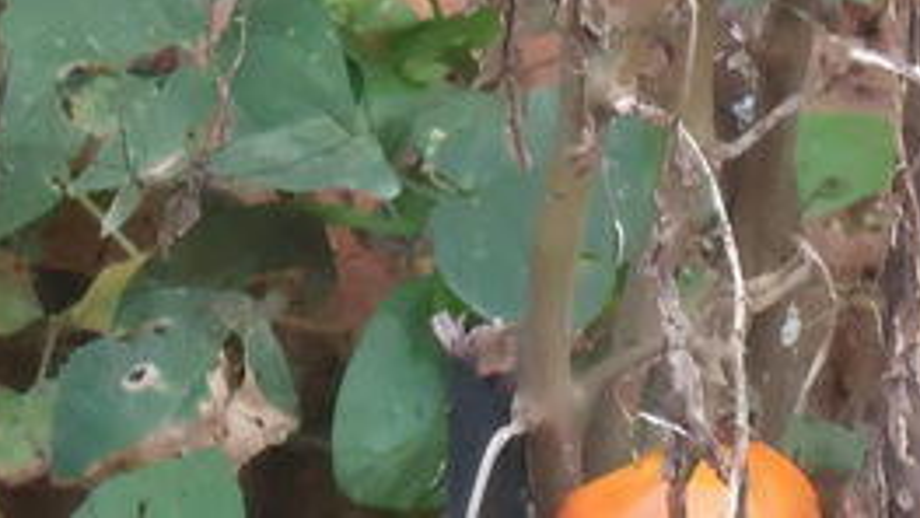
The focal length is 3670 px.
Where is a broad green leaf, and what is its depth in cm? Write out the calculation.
Pixel: (166, 376)
Opposite edges: (57, 421), (271, 334)
Size in the image = √((271 − 57)² + (421 − 334)²) = 231 px
True size ≈ 8.3 cm
Distance from the camera = focal length × true size ÷ size in the image = 3670 × 8.3 ÷ 231 = 131.9 cm
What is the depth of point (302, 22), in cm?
140.7
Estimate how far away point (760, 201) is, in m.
1.05
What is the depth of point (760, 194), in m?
1.05
